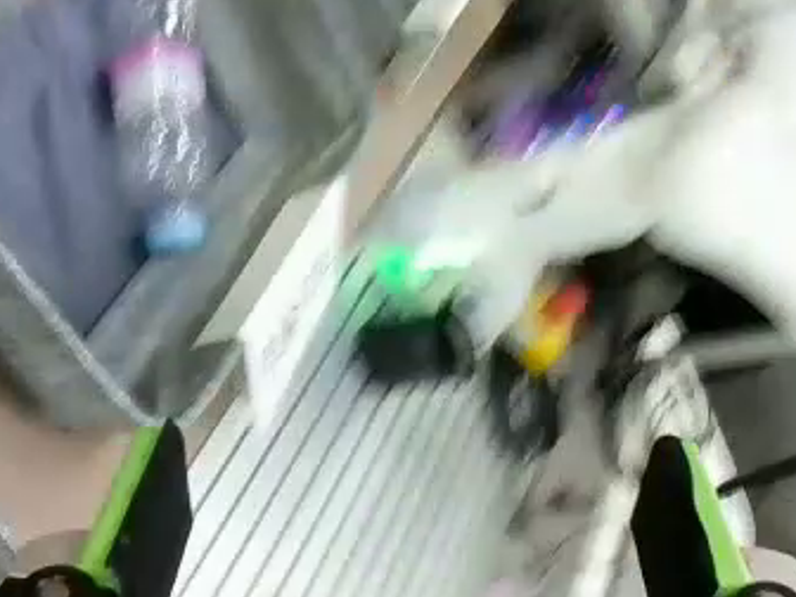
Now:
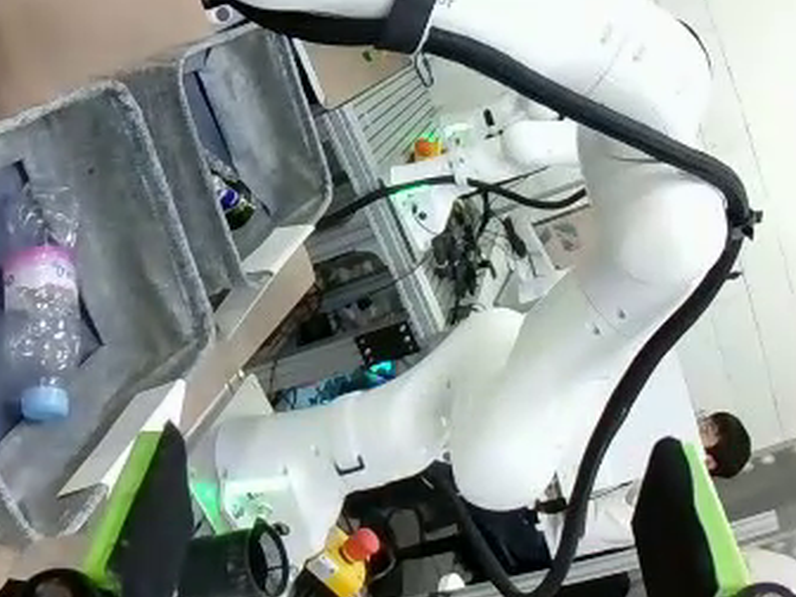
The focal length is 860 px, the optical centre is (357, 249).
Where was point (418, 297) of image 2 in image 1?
[625, 8]
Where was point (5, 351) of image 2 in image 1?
[122, 177]
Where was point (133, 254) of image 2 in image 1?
[271, 30]
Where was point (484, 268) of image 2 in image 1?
out of view
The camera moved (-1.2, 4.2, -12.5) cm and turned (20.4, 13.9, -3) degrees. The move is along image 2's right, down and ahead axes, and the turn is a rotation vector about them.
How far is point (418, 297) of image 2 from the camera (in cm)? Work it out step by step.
In image 1: (625, 8)
Lens distortion: too large to triangulate
Depth ≈ 215.3 cm
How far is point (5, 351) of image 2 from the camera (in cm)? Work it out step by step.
In image 1: (122, 177)
Lens distortion: too large to triangulate
Depth ≈ 55.9 cm
